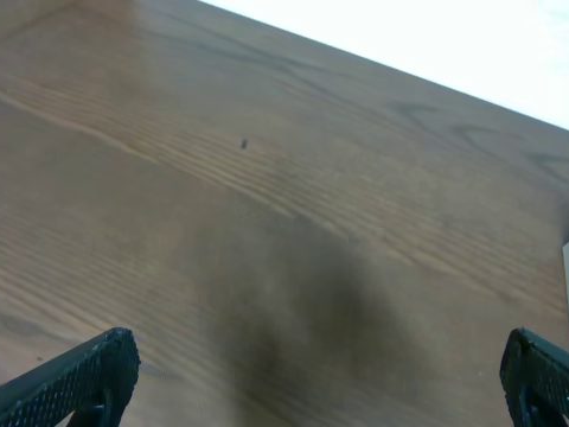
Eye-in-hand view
Please report the distance between the lens and the spot at column 358, row 95. [meters] Digits only.
0.544

Report the depth value at the spot at column 29, row 210. [meters] Digits only.
0.374

Taking depth into account, what's the distance between the spot at column 46, row 23 and the spot at column 456, row 307 (meters)? Digits only.
0.647

The spot at column 347, row 128 closer than the spot at column 385, row 254?
No

